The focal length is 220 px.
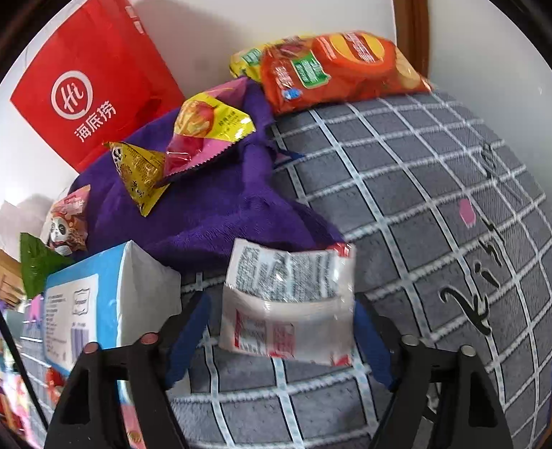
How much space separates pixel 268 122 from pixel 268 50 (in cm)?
14.1

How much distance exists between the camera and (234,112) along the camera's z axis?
0.148 meters

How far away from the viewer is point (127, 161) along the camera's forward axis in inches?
6.74

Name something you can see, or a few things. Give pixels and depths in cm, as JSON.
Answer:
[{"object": "grid blanket", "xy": [419, 215], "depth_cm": 12.4}, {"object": "white snack packet", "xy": [288, 297], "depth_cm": 9.8}]

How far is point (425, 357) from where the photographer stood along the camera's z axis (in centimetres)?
5.4

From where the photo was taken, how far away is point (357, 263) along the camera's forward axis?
12.0 cm

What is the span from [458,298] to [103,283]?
0.199 m

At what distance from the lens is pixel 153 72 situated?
228mm

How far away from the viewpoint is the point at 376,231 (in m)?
0.126

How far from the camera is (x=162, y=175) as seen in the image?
19.1 cm

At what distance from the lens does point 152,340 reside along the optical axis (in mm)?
65

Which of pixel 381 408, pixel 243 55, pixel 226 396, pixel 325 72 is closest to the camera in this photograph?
pixel 381 408

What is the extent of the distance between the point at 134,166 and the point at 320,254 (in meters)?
0.187

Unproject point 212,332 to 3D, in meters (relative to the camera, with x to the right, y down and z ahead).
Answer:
(-0.040, 0.067, 0.122)

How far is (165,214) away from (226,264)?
89 mm

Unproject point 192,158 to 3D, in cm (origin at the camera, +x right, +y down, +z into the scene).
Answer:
(-6.9, -5.5, 16.7)

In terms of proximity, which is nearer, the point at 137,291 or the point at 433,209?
the point at 137,291

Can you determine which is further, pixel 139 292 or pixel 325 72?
pixel 325 72
